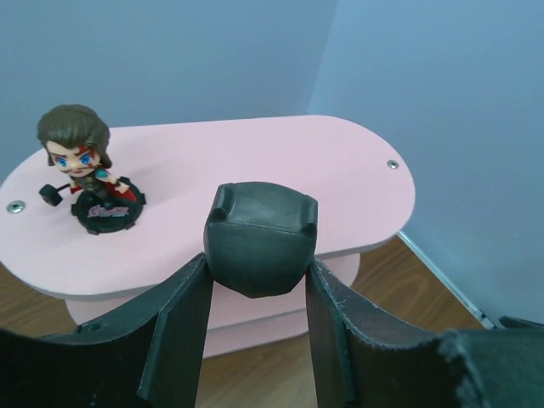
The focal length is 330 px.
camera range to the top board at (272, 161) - 345 mm
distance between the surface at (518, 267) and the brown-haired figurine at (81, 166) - 725 mm
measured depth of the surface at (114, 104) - 581 mm
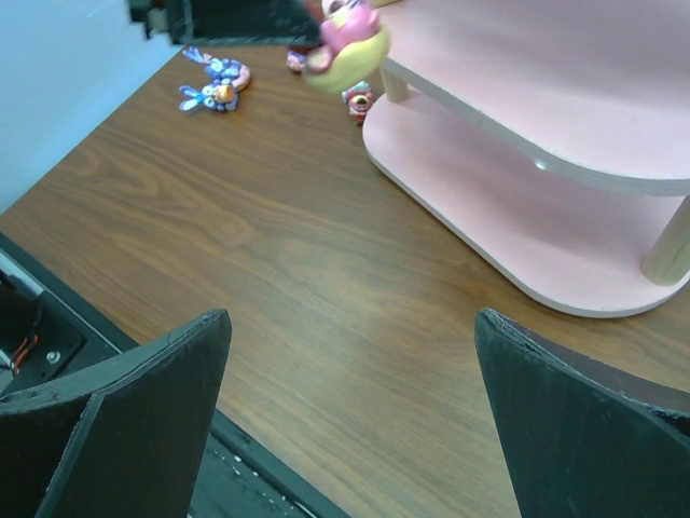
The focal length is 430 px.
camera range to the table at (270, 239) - 517 mm
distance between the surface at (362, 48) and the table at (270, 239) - 298 mm
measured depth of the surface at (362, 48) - 257 mm
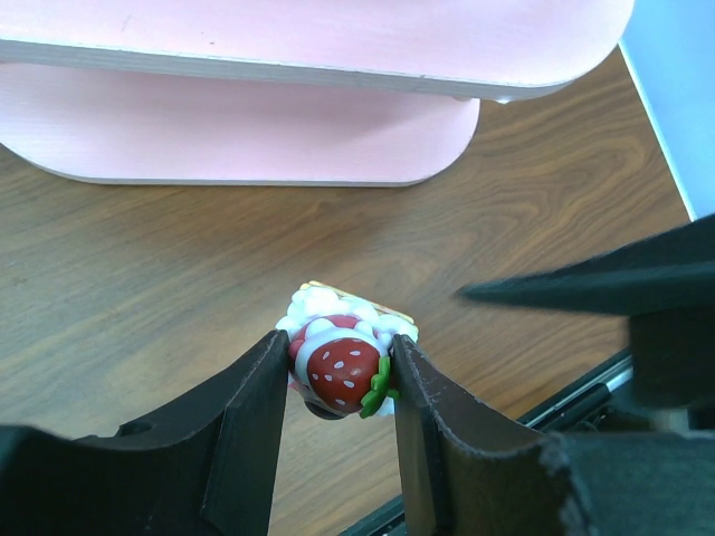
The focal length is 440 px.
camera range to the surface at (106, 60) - 163 mm
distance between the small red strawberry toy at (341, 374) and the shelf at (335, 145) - 268 mm
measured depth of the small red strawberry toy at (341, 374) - 122 mm
